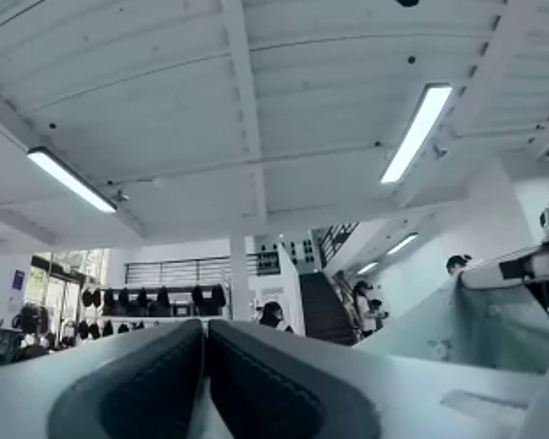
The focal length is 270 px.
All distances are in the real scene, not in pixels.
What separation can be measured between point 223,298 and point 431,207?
3.434m

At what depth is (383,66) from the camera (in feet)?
6.163

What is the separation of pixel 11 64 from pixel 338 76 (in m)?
2.427

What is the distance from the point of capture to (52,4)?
34.46 inches

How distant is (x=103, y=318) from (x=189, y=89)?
3.055 meters

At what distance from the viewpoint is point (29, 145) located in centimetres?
155.9

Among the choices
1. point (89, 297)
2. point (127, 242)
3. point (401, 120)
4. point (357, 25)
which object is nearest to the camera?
point (357, 25)

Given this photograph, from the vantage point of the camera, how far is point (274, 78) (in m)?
1.821

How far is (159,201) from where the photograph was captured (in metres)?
3.218

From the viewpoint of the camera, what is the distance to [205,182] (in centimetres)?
298.5

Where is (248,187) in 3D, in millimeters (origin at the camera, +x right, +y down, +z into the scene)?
(-319, -392, 3267)

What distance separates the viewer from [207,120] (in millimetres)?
2080

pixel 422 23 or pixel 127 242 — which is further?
pixel 127 242

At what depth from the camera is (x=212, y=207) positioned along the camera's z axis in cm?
360.3

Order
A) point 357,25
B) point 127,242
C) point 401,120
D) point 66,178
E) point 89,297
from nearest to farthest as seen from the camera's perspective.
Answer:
point 357,25 < point 66,178 < point 401,120 < point 89,297 < point 127,242

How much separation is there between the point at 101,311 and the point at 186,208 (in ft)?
6.064

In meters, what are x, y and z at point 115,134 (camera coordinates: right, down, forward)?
(-1.374, -0.748, 1.980)

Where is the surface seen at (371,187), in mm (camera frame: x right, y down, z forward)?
(1378, -430, 3793)

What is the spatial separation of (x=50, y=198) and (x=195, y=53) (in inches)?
111.75

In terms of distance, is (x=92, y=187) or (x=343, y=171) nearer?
(x=92, y=187)

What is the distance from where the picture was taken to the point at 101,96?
5.170 feet

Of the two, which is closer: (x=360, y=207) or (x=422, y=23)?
(x=422, y=23)

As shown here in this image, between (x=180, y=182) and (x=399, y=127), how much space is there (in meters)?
2.433
